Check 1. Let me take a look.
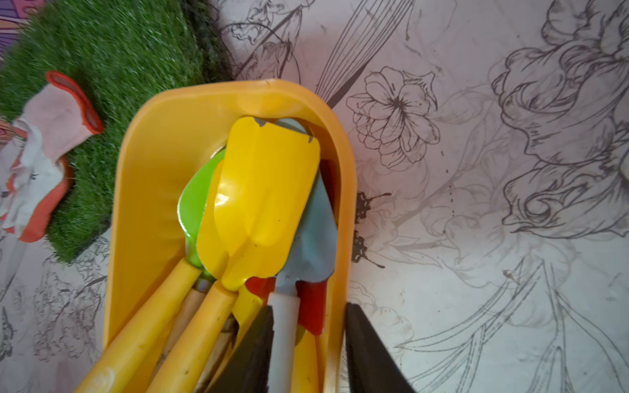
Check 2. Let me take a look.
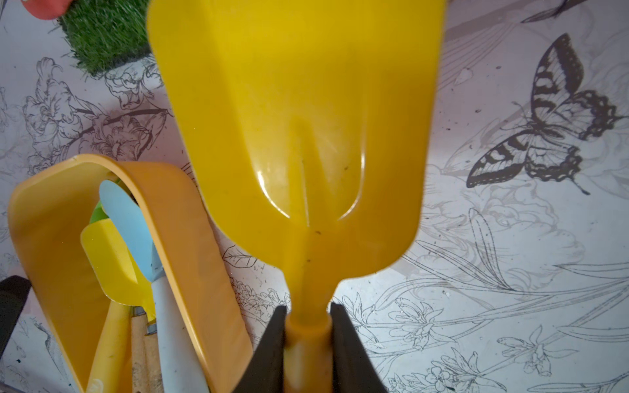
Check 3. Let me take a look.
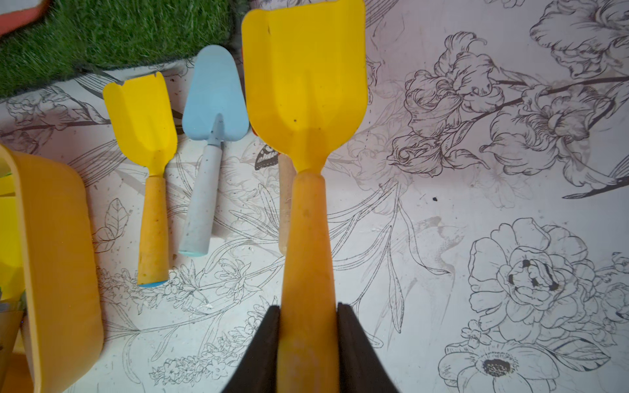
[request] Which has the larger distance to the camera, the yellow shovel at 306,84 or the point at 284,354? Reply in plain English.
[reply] Depth comparison of the yellow shovel at 306,84 and the point at 284,354: the farther is the yellow shovel at 306,84.
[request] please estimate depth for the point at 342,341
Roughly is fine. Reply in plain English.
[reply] The point at 342,341 sits 3 inches from the camera.
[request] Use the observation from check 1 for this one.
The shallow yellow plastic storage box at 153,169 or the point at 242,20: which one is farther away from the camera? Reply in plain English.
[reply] As for the shallow yellow plastic storage box at 153,169 and the point at 242,20, the farther away is the point at 242,20.
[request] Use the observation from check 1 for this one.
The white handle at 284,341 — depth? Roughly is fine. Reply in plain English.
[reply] The white handle at 284,341 appears at a camera distance of 4 inches.
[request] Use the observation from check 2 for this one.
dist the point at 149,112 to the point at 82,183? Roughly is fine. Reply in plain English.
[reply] The segment joining the point at 149,112 and the point at 82,183 has a length of 3 inches.
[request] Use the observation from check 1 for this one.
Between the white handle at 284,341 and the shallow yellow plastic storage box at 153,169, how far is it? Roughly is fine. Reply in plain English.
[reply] In the real scene, the shallow yellow plastic storage box at 153,169 and the white handle at 284,341 are separated by 6 inches, point to point.
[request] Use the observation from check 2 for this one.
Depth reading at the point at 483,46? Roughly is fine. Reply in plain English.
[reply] The image puts the point at 483,46 at a depth of 5 inches.
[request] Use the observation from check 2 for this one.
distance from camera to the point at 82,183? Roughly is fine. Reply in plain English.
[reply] The depth at the point at 82,183 is 7 inches.
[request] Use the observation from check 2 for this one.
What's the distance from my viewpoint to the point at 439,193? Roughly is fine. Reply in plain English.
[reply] Along the camera's viewing axis, the point at 439,193 is 6 inches out.
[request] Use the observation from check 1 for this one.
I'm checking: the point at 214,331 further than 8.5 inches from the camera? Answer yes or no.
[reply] no
